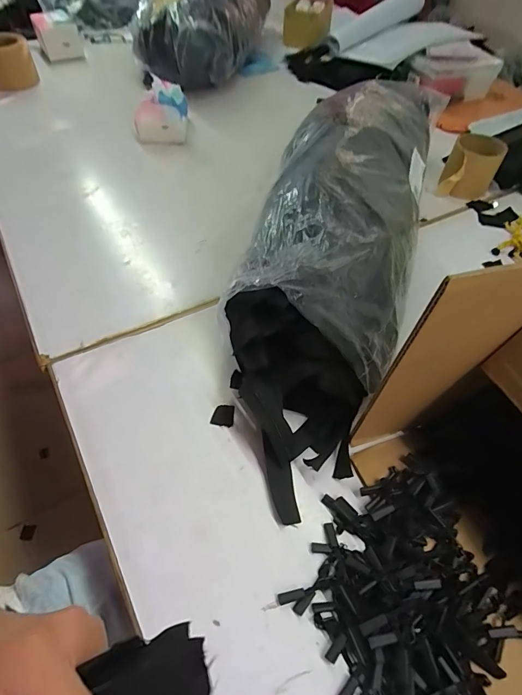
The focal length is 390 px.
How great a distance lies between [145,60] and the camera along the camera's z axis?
94.3 cm

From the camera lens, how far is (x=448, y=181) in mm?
724

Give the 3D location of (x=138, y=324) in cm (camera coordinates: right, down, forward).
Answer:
(-16.5, -2.7, 52.5)

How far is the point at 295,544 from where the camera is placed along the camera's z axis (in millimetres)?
367

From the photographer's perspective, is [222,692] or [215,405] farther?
[215,405]

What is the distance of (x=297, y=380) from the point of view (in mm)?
438

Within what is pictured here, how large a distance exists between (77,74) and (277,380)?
1.047m

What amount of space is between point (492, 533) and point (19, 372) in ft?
4.815

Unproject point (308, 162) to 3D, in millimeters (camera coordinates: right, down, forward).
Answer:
(56, -221, 495)

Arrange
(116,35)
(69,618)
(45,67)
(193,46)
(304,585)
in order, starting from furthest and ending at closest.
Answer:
1. (116,35)
2. (45,67)
3. (193,46)
4. (304,585)
5. (69,618)

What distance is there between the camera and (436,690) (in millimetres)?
290

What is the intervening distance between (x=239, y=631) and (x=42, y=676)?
20.5 centimetres

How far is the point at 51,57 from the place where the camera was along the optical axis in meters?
1.076

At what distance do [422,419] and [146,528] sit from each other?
1.034 feet

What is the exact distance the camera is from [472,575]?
34.9cm

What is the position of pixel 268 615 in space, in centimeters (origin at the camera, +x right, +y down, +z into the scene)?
(0.6, 23.7, 32.9)

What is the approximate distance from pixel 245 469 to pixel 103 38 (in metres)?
1.385

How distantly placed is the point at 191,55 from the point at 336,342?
803 mm

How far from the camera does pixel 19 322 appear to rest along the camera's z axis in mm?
1638

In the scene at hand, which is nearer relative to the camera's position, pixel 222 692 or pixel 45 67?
pixel 222 692

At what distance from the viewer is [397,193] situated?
1.752ft

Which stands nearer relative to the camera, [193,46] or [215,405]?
[215,405]

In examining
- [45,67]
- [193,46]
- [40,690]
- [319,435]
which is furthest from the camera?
[45,67]
